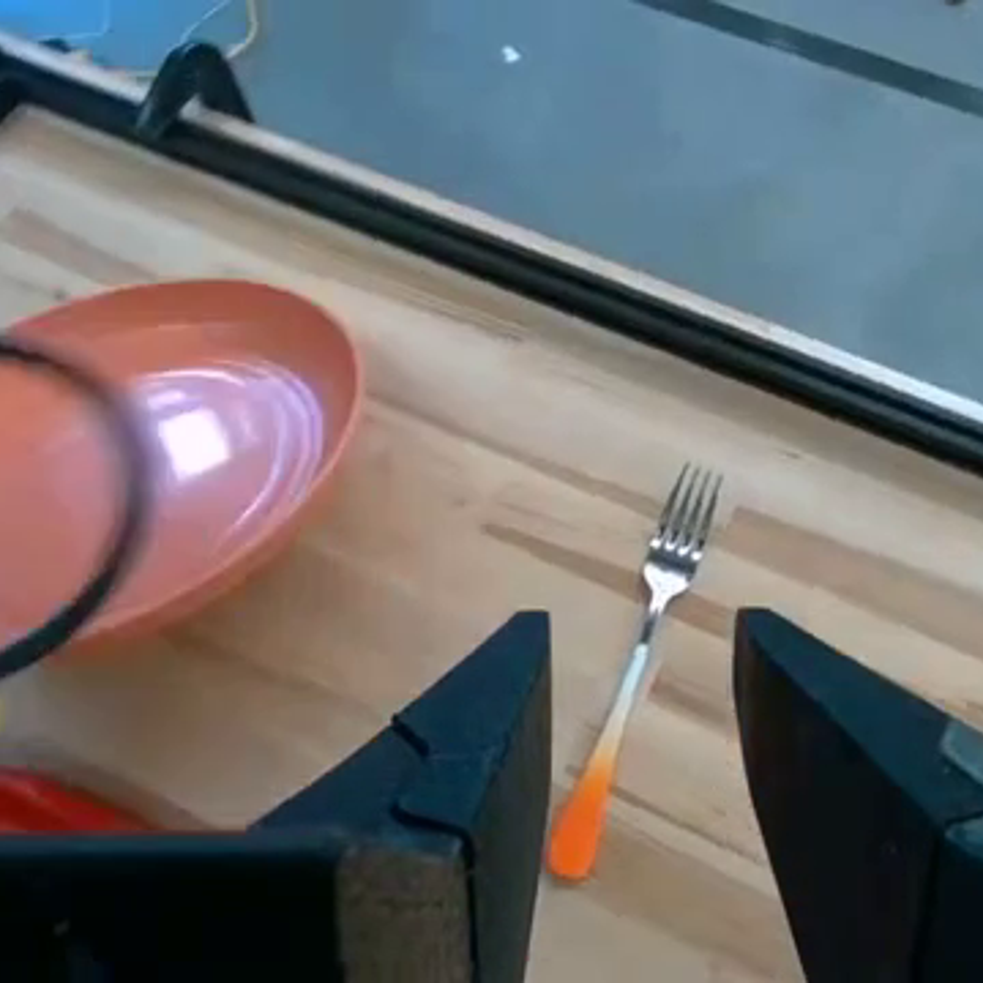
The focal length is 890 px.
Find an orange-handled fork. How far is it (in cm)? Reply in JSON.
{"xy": [640, 643], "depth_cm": 43.9}
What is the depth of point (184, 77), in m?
0.540
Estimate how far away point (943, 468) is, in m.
0.481
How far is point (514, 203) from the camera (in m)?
1.669
